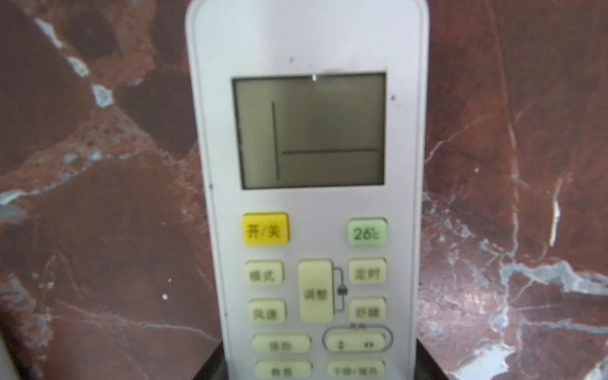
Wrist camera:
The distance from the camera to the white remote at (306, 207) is 7 cm.
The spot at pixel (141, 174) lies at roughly 9 cm from the camera.
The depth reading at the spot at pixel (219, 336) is 10 cm.
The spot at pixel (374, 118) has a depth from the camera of 6 cm.
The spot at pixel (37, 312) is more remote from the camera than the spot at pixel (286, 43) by 4 cm.
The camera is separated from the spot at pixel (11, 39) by 9 cm.
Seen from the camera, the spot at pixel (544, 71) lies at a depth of 7 cm.
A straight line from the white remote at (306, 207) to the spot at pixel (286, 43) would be 3 cm long.
